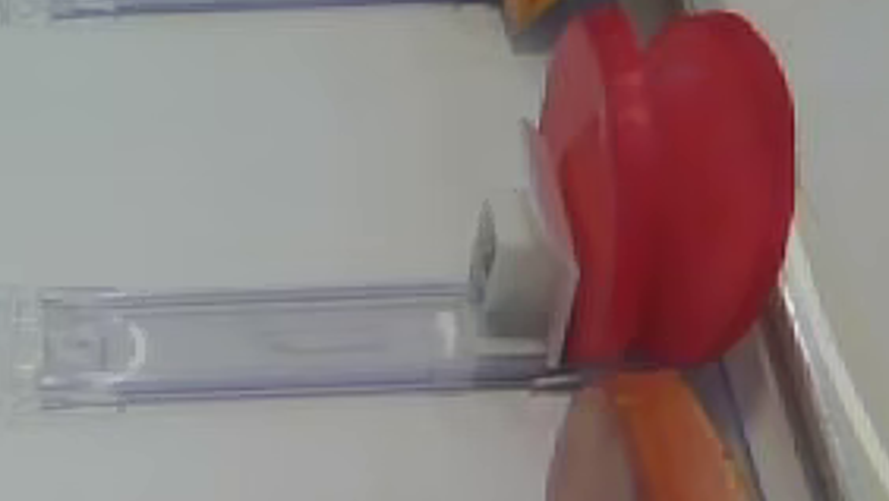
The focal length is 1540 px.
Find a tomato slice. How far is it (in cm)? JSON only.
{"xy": [723, 108], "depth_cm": 33.3}
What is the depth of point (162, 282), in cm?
41.0
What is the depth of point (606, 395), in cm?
28.0
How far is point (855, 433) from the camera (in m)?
0.378
